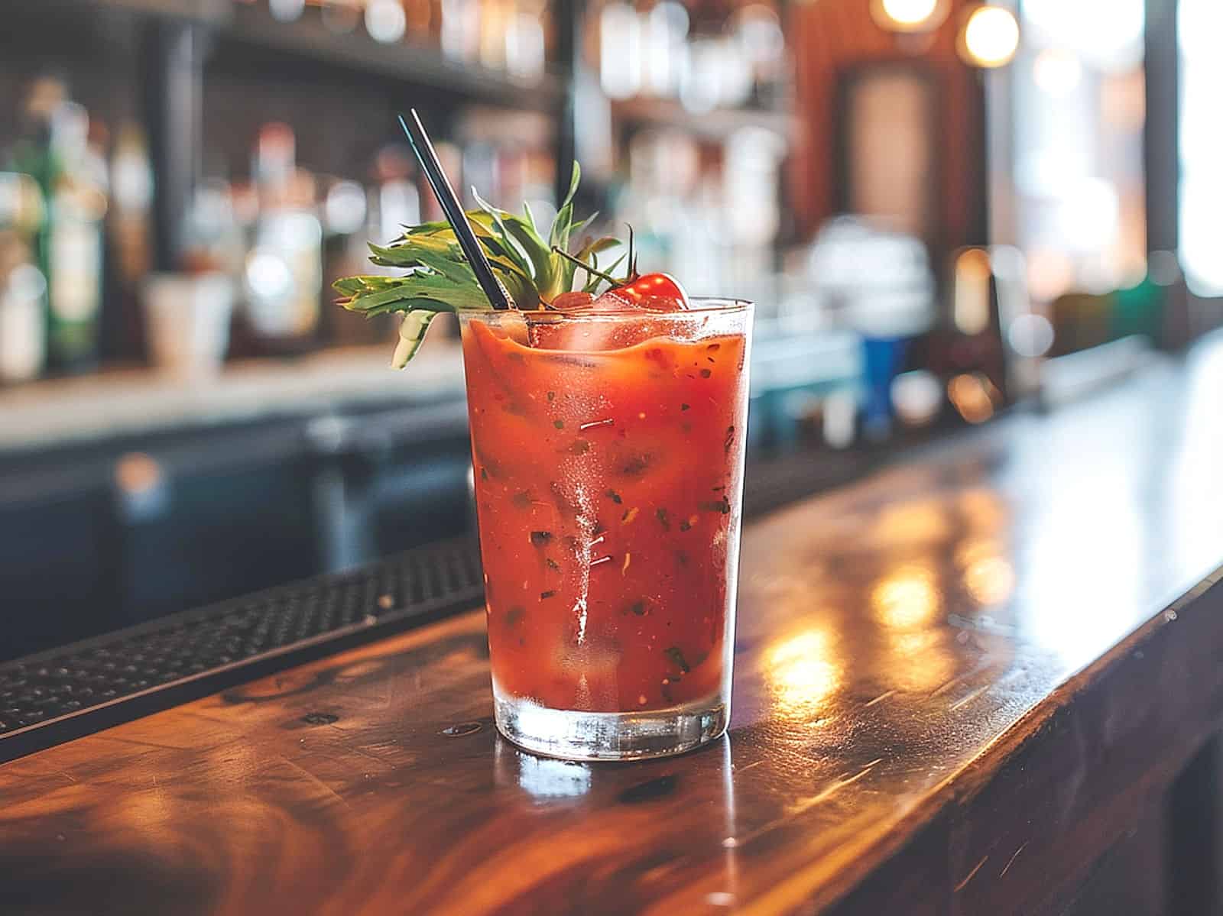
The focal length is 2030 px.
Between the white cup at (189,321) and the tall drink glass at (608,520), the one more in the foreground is the tall drink glass.
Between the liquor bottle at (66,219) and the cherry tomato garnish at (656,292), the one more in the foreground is the cherry tomato garnish.
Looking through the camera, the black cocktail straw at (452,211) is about 63.2 centimeters away.
